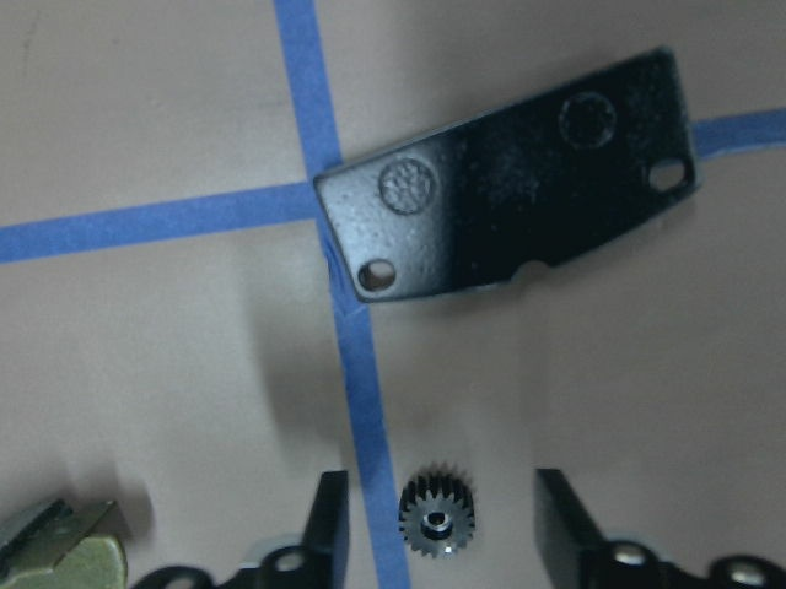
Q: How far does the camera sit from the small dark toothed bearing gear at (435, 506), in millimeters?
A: around 161 mm
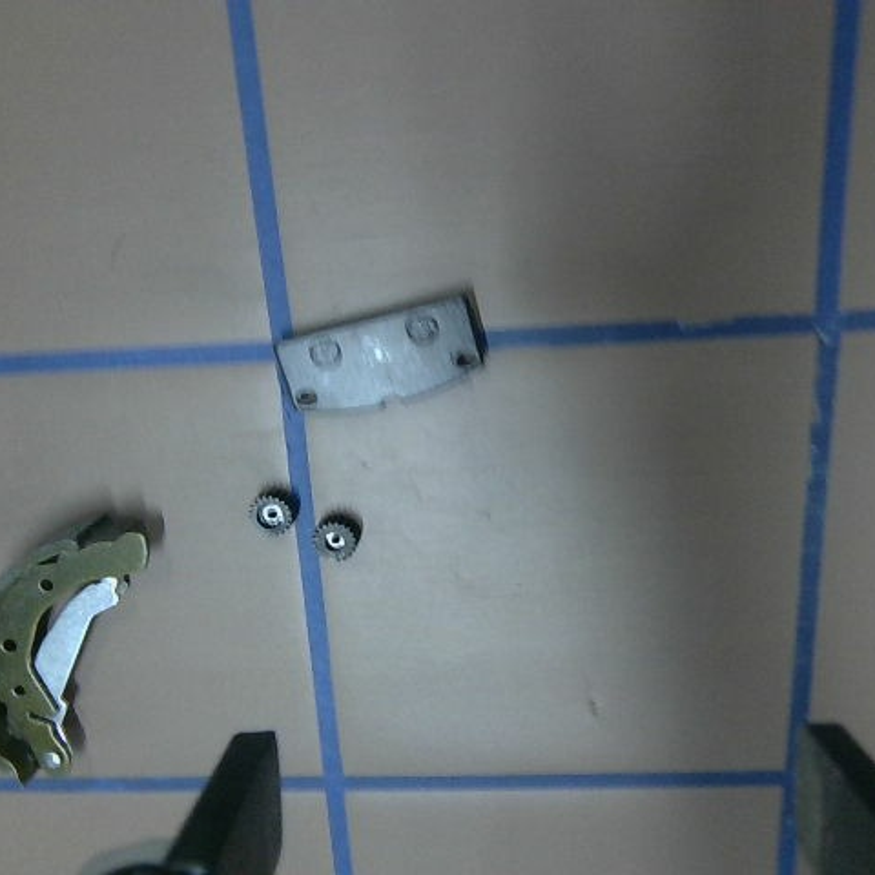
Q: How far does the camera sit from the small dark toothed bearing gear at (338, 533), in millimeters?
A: around 401 mm
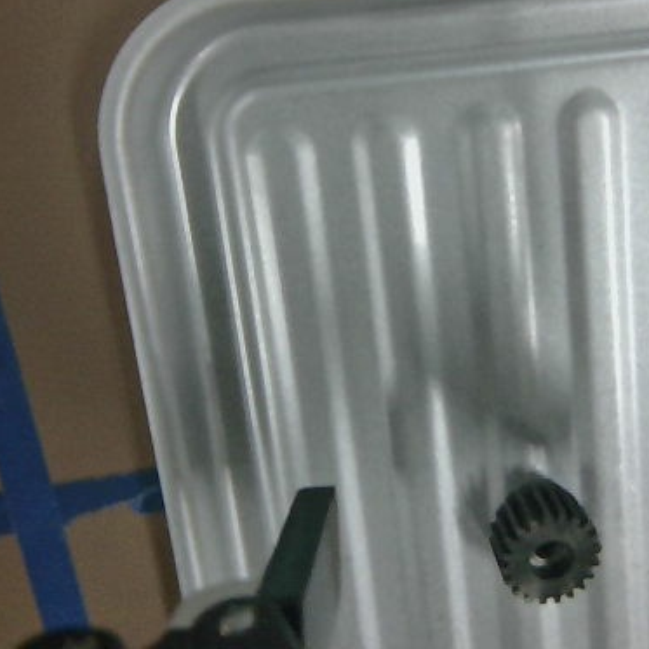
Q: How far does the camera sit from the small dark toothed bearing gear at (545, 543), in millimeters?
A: around 169 mm
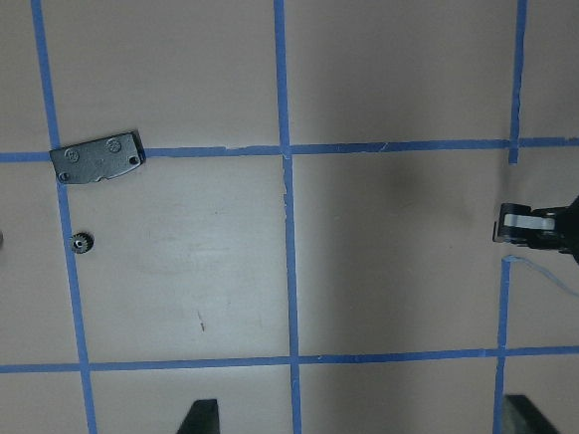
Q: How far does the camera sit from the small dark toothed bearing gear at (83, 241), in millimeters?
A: around 492 mm
